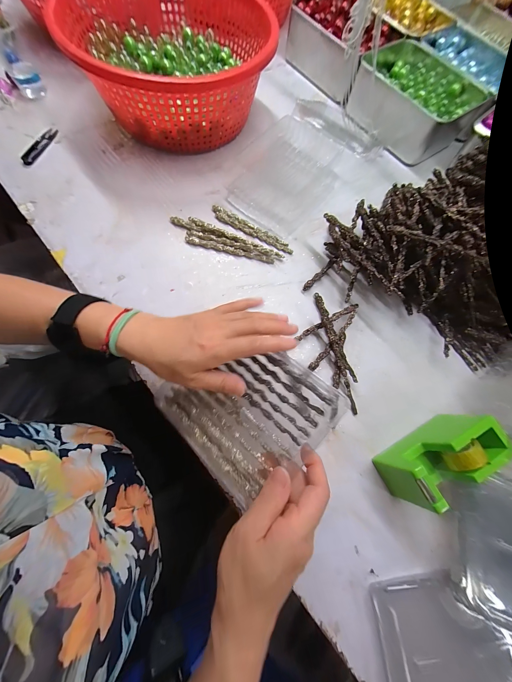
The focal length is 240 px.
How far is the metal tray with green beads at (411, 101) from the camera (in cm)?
52.5
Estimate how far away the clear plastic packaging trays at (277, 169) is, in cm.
45.3
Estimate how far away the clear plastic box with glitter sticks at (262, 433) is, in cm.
27.1
